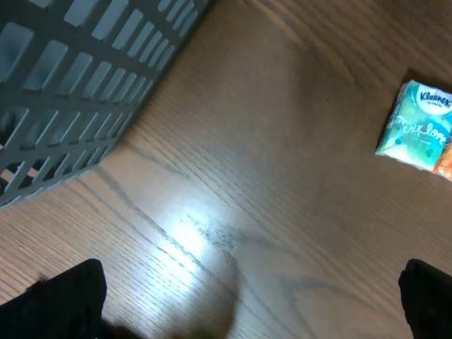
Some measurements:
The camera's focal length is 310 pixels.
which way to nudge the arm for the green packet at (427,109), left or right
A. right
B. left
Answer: A. right
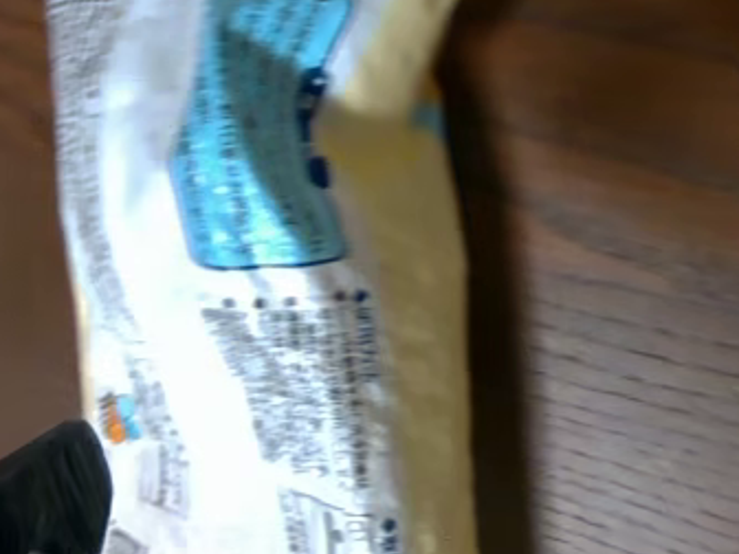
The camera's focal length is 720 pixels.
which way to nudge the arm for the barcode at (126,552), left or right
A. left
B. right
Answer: A. left
